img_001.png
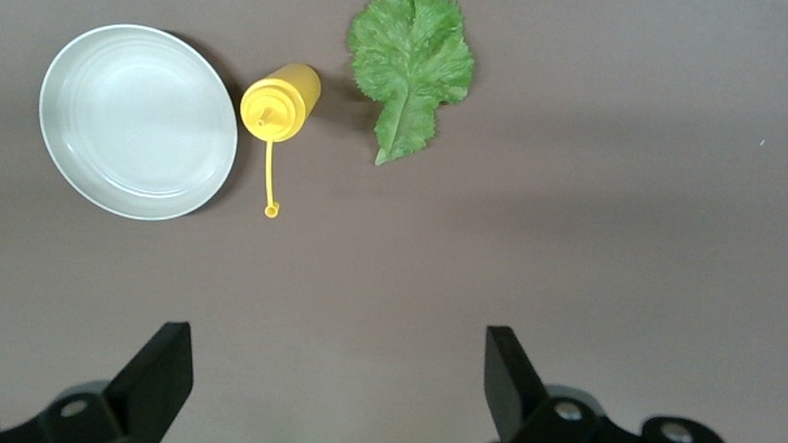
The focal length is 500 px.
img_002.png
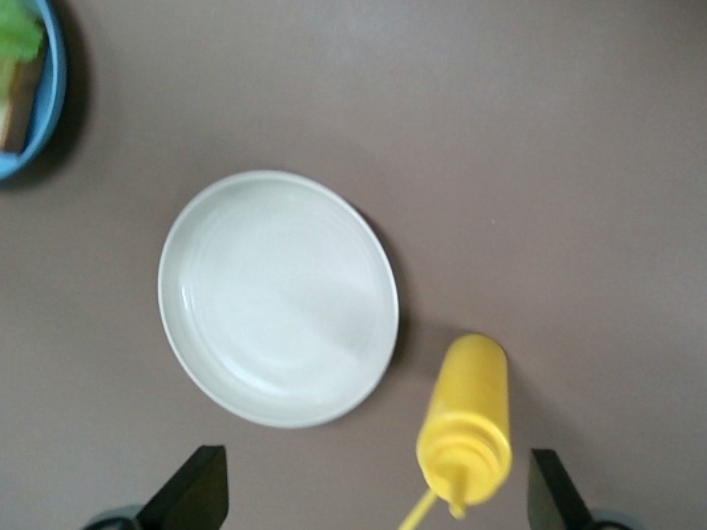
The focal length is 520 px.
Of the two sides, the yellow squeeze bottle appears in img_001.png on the left.
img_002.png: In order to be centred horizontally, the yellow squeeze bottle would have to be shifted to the left.
